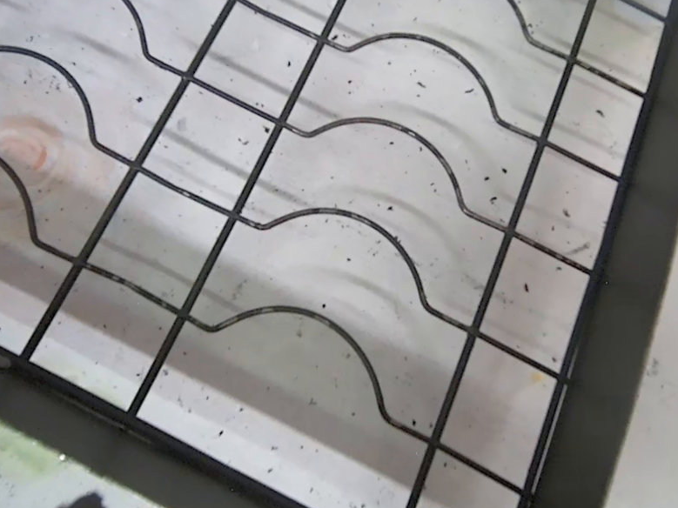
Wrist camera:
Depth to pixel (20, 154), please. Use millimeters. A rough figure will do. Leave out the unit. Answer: 227
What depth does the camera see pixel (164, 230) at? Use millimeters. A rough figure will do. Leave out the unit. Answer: 220
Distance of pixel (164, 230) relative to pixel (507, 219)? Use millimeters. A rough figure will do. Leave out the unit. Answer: 128
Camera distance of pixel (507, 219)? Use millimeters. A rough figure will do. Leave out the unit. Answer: 220
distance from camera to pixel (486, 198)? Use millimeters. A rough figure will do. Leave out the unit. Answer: 222
